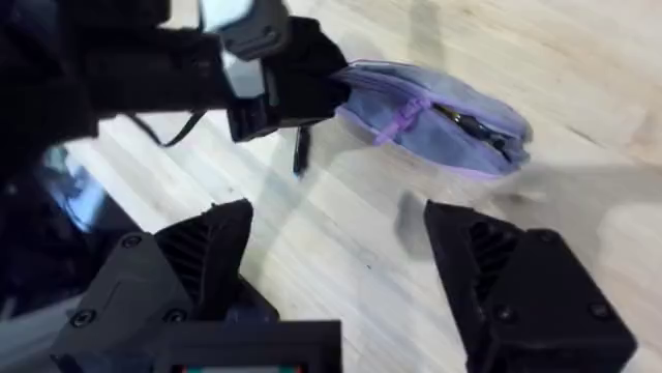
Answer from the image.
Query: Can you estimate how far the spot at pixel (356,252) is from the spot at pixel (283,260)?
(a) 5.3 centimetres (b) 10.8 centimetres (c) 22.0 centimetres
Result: (b)
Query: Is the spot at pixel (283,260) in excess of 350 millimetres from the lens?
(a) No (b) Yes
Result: (b)
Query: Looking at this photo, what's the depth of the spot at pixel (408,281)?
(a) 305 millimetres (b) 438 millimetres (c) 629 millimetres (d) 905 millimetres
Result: (b)
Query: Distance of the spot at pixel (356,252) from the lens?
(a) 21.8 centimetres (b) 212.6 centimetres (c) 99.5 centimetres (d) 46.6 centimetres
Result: (d)
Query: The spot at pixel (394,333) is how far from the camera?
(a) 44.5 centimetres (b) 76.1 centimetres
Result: (a)
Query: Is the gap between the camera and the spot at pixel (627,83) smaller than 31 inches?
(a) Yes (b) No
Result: (a)
